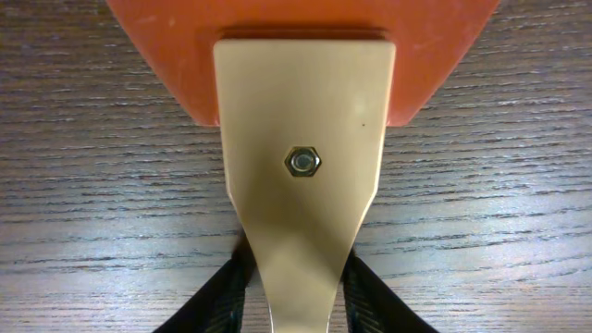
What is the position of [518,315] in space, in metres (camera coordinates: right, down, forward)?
(0.079, 0.053, 0.105)

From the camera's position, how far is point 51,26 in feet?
0.224

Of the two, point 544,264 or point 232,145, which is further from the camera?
point 544,264

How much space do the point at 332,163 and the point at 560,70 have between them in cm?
6.2

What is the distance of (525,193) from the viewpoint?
0.086 metres

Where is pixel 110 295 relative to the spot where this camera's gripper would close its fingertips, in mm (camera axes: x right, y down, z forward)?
(-62, 9, 5)

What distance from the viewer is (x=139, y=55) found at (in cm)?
7.1

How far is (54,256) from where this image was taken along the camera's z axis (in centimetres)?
9.4

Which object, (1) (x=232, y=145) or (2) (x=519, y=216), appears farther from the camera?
(2) (x=519, y=216)

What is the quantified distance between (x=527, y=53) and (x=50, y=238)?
0.463ft

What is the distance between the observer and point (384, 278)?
0.098m

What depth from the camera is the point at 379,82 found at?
0.185 feet

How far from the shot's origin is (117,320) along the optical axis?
104mm

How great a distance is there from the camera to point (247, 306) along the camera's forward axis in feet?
0.335

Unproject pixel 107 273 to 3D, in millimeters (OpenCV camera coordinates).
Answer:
(-61, 34, 96)

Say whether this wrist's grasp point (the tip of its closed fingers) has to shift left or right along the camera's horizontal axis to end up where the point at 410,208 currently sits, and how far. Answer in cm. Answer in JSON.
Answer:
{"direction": "right", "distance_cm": 3.4}

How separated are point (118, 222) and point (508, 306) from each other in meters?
0.131

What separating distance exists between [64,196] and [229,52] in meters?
0.069

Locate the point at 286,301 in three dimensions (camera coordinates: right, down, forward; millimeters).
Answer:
(-3, 37, 83)

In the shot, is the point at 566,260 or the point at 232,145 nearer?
the point at 232,145

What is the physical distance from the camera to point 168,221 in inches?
3.49

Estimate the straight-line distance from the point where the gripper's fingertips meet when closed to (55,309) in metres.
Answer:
0.083

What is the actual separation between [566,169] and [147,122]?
0.377ft
